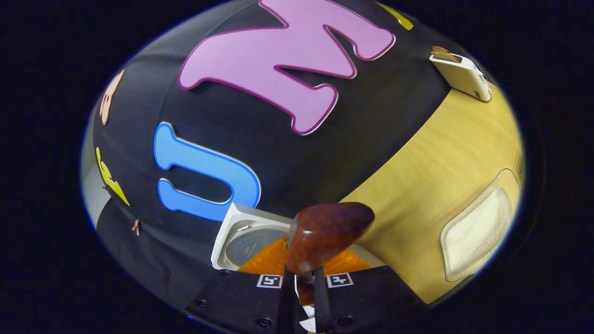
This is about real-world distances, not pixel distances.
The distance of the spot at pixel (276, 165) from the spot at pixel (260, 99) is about 15.8 cm.
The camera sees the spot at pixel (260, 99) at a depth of 20.9 cm.
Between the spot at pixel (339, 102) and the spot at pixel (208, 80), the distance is 23.4 cm.
